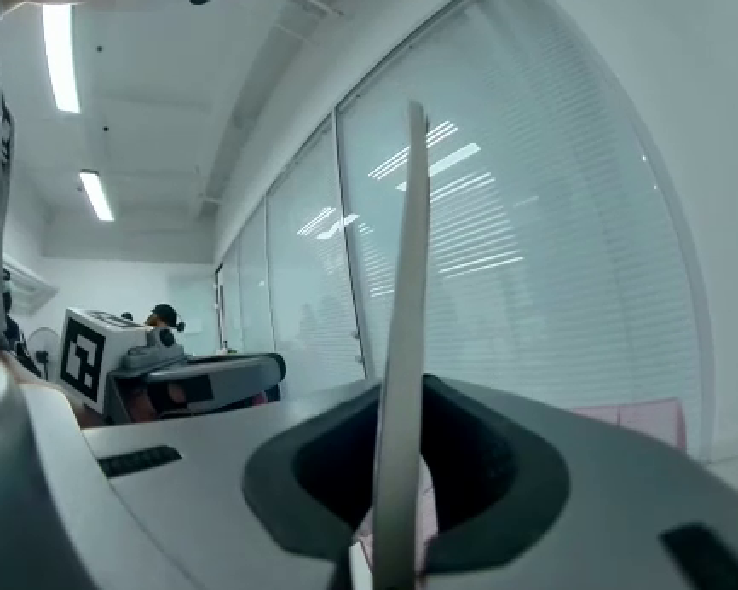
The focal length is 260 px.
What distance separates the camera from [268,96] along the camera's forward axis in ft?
6.653

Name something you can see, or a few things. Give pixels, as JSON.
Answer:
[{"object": "notebook", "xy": [404, 333]}]

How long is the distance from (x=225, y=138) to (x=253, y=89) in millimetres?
835

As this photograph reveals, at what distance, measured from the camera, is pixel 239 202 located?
8.705 feet

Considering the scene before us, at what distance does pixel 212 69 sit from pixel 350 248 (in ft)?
6.719

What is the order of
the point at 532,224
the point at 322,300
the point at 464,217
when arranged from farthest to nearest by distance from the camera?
the point at 322,300
the point at 464,217
the point at 532,224

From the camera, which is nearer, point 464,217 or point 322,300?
point 464,217

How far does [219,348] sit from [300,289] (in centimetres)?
350.8

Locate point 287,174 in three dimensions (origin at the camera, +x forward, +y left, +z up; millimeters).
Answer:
(1638, 584, 806)

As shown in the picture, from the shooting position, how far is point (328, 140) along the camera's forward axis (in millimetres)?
1224

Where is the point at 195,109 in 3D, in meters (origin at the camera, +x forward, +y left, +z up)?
(1.877, 1.733, 1.657)

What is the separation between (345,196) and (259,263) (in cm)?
126.1

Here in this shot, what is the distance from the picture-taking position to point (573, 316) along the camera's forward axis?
1.622 ft

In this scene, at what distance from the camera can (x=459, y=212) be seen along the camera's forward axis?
2.316 feet

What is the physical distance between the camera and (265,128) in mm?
2057

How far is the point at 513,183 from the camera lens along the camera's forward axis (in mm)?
568

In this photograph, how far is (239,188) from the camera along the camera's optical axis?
2.682 metres

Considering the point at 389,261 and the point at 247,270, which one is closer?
the point at 389,261
